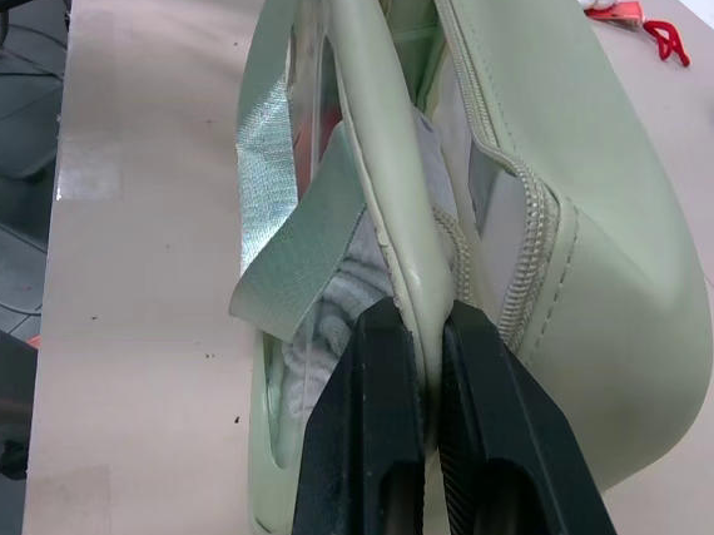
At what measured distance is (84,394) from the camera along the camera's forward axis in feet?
0.59

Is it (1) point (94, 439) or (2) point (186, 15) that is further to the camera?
(2) point (186, 15)

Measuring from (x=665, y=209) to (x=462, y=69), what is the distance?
0.06 metres

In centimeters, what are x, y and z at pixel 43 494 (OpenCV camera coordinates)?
(-10.1, 7.3, 15.9)

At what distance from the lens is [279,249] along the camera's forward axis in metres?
0.14

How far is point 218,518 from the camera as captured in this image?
166mm

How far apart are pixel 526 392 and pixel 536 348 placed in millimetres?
24

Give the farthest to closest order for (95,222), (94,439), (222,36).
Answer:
(222,36) → (95,222) → (94,439)

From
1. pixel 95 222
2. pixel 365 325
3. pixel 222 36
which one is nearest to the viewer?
pixel 365 325

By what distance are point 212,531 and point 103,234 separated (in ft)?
0.44

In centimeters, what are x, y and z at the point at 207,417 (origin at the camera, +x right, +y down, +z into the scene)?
(-5.6, 5.6, 18.5)

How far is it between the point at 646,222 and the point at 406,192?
51mm

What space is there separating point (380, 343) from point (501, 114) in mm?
66

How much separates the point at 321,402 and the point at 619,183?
82mm

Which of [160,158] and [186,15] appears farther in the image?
[186,15]

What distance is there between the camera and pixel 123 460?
0.557 ft

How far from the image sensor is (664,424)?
99 mm

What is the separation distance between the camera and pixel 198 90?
0.30m

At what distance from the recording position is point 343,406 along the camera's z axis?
2.70 inches

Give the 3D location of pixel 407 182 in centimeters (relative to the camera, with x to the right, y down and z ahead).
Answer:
(0.9, -1.6, 9.2)

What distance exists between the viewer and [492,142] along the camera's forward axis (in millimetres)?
106

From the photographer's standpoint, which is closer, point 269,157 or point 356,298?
point 356,298

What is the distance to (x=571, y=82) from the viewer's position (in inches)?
4.77
